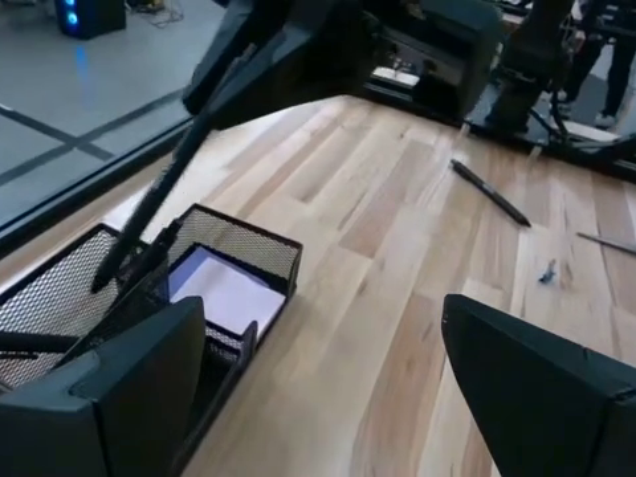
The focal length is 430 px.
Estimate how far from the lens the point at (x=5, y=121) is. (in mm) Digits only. 2117
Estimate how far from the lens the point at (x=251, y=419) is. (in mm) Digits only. 288
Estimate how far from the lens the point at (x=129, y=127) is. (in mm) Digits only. 2250
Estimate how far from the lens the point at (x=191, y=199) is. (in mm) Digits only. 459
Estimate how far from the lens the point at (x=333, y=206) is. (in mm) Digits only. 492
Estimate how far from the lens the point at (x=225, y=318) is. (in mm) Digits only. 327
